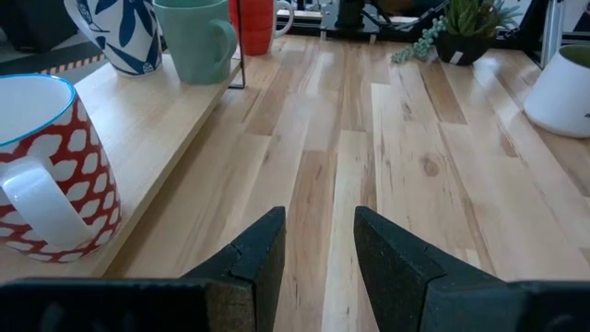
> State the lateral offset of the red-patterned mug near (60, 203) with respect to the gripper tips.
13 centimetres left
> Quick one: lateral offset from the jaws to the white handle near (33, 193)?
13 centimetres left
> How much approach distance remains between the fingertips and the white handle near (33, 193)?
3 centimetres
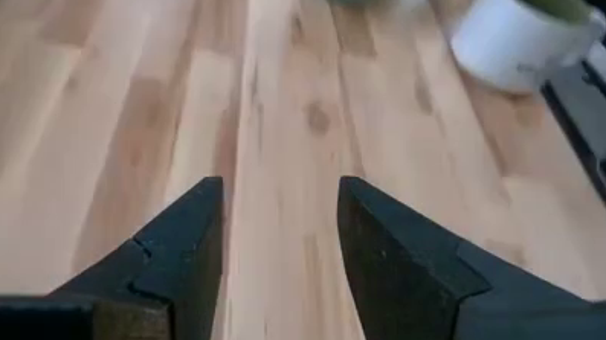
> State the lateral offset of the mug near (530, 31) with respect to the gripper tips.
24 centimetres right
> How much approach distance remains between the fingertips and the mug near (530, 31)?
34 centimetres
